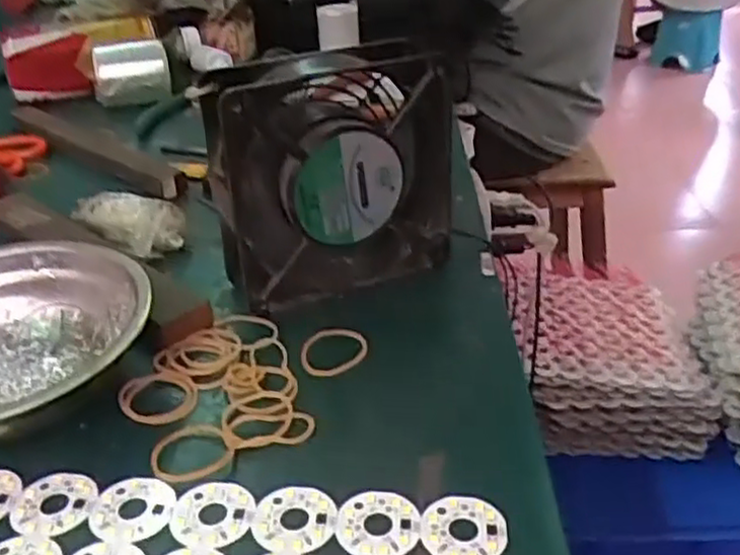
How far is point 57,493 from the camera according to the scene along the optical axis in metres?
0.294

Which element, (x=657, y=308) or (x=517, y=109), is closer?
(x=657, y=308)

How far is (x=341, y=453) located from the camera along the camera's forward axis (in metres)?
0.310

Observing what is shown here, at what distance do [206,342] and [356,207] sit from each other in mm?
101

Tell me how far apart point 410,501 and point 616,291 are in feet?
2.772

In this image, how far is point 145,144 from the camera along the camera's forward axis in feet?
2.109

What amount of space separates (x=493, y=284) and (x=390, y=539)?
18.4cm

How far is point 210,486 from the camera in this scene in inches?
11.54

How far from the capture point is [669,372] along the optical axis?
93.2 cm

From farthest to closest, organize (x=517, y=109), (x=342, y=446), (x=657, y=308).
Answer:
1. (x=517, y=109)
2. (x=657, y=308)
3. (x=342, y=446)

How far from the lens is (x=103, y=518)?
11.12 inches

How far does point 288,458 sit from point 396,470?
0.045m

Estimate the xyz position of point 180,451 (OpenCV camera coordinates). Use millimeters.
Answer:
(-78, 72, 314)

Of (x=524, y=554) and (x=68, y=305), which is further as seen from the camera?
(x=68, y=305)

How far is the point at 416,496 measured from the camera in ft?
0.948

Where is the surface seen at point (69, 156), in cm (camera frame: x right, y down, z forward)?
(-23.6, -9.5, 59.8)

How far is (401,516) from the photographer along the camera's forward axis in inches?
11.04

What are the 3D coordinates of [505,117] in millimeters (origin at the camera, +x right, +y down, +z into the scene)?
(208, -246, 1174)

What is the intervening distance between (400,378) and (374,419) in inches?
1.24

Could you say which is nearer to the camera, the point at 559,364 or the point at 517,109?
the point at 559,364

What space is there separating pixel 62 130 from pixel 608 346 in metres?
0.686

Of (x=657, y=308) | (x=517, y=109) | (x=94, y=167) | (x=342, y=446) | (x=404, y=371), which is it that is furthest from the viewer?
(x=517, y=109)

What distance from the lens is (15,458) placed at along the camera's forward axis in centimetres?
31.0
